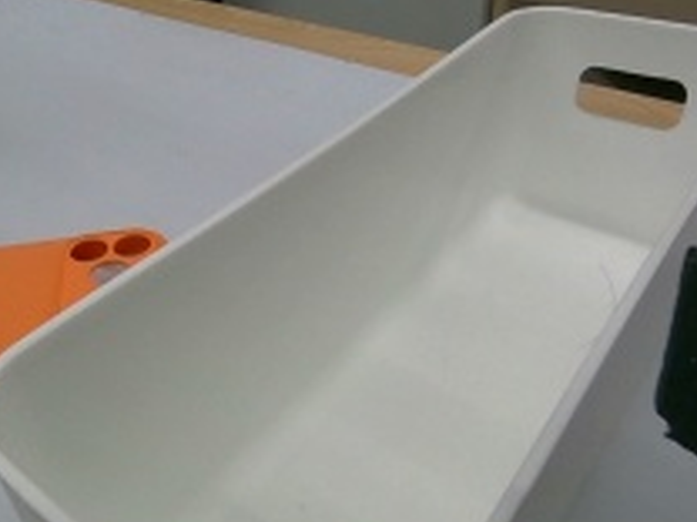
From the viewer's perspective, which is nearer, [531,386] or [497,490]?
[497,490]

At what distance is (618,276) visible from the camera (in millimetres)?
317

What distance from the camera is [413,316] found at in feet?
0.963

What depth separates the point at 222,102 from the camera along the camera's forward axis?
1.504 feet

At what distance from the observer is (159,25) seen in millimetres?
579

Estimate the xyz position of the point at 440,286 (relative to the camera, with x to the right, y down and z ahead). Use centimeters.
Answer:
(3.6, 1.0, 30.9)

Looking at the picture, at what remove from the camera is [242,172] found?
38.6cm

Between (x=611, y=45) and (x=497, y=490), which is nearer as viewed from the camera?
(x=497, y=490)

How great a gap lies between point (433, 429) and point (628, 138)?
0.151m

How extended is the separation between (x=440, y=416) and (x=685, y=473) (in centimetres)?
7.4

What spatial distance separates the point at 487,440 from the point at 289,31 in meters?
0.449

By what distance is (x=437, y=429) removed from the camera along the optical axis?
250 mm

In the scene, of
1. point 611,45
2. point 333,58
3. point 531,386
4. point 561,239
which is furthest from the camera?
point 333,58

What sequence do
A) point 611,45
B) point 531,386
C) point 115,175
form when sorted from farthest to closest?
point 115,175, point 611,45, point 531,386

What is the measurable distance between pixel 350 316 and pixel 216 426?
7.1 cm

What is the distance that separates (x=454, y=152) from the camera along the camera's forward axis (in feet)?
0.975

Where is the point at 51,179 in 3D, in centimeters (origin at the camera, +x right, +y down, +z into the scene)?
(-16.4, -4.5, 38.2)

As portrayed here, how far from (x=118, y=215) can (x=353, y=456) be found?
182 millimetres

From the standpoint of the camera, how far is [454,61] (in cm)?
26.8

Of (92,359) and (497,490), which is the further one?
(497,490)

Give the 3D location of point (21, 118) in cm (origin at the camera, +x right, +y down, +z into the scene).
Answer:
(-21.2, -9.3, 44.3)

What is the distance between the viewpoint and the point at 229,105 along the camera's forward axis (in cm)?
45.5

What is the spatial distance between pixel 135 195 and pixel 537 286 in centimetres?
19.9
